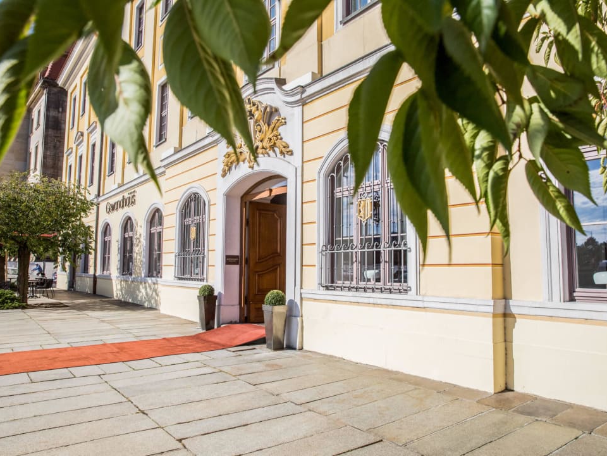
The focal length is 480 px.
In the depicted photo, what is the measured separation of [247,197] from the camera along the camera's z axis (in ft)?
30.9

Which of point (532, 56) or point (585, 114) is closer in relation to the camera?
point (585, 114)

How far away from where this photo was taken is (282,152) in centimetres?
780

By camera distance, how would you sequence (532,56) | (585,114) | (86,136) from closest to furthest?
(585,114) → (532,56) → (86,136)

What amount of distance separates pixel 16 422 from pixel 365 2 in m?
6.56

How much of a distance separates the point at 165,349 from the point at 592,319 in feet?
18.2

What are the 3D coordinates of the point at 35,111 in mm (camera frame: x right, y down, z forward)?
(-15952, -6910, 28624)

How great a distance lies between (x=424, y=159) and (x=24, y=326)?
443 inches

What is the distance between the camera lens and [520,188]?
4.99 metres

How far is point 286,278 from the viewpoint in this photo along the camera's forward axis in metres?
7.48

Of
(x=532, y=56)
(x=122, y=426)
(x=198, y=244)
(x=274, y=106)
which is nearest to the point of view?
(x=122, y=426)

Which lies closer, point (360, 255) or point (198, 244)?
point (360, 255)

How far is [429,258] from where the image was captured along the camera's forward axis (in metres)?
5.59

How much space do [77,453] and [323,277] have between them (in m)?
4.17

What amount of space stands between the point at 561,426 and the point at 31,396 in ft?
15.8

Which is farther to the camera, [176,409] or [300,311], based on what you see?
[300,311]

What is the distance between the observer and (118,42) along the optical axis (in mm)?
378

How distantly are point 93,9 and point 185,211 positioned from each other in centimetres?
1116

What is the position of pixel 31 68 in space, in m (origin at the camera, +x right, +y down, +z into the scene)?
(-0.21, -0.13, 0.38)

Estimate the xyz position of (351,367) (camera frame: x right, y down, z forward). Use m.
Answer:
(0.59, 1.71, 5.93)

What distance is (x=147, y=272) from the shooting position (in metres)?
14.1

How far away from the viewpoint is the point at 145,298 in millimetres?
14073

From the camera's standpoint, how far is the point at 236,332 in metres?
8.18
